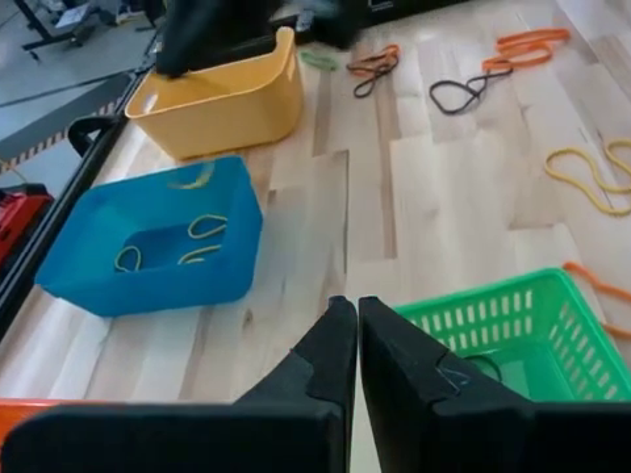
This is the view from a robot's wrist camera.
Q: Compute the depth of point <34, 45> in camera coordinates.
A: 159.0 inches.
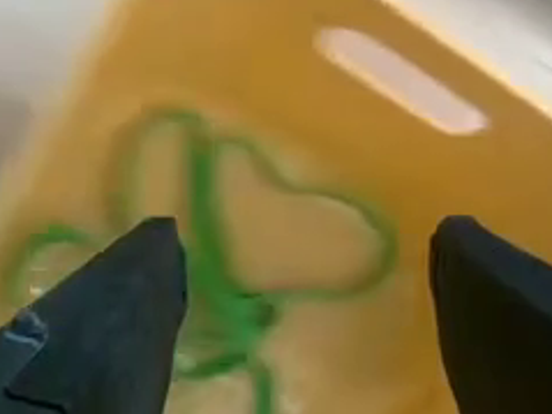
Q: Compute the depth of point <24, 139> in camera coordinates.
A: 8.0 inches.
